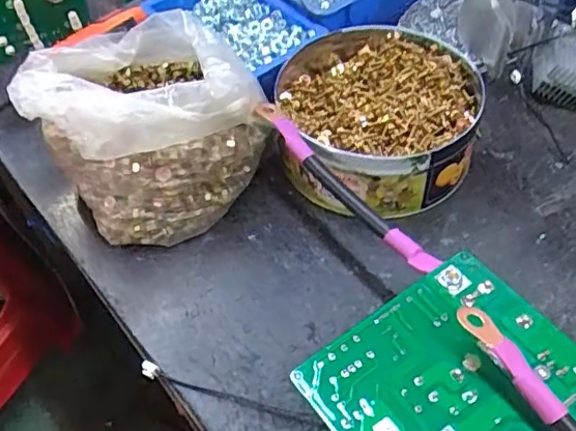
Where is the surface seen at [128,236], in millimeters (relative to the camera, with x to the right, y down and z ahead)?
(-113, 15, 435)

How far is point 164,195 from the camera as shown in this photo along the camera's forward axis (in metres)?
0.419

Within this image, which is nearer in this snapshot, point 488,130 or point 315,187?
point 315,187

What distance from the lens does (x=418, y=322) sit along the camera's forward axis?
31.8 cm

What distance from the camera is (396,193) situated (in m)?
0.424

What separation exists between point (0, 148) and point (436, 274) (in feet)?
1.280

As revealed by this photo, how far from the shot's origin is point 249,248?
0.439 m

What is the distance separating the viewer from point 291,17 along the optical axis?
1.718 ft

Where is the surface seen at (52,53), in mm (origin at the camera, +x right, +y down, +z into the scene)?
(-172, -118, 446)

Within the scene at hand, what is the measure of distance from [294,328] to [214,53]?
197mm

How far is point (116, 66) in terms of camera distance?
1.526 feet

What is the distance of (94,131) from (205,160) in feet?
0.240

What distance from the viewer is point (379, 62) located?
1.580 ft

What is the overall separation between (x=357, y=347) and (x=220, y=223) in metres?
0.178

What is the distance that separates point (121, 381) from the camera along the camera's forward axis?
3.868 feet

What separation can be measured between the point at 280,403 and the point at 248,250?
11.8 centimetres

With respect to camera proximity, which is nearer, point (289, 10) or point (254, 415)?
point (254, 415)

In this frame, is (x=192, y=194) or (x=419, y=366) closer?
(x=419, y=366)

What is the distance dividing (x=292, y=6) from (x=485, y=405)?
37.5cm

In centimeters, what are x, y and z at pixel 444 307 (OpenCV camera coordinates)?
(8.3, 4.8, 32.3)

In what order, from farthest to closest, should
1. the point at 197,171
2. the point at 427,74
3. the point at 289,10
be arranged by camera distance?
the point at 289,10, the point at 427,74, the point at 197,171

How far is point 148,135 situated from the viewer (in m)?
0.398

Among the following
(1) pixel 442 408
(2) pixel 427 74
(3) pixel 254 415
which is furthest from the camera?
(2) pixel 427 74
